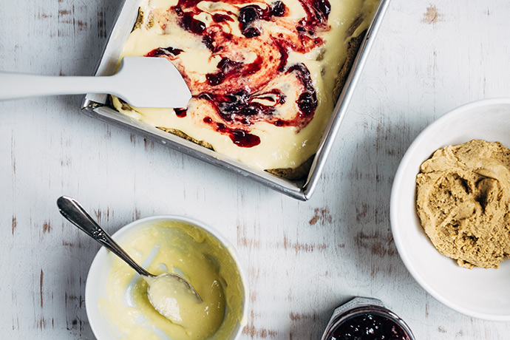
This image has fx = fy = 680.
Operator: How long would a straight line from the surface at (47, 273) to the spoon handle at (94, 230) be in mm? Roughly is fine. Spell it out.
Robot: One hundred three millimetres.
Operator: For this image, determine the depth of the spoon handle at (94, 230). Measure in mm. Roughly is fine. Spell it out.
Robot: Six hundred fifteen millimetres.
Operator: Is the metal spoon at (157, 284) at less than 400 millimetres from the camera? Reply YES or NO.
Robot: NO.
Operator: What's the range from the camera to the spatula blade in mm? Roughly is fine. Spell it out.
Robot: Six hundred seventeen millimetres.
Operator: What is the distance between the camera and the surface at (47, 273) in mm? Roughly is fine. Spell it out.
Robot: Six hundred eighty-one millimetres.
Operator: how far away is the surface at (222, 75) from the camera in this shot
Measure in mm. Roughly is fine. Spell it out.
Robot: Six hundred thirty-nine millimetres.
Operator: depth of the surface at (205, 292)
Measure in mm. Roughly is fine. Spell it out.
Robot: Six hundred sixty-two millimetres.
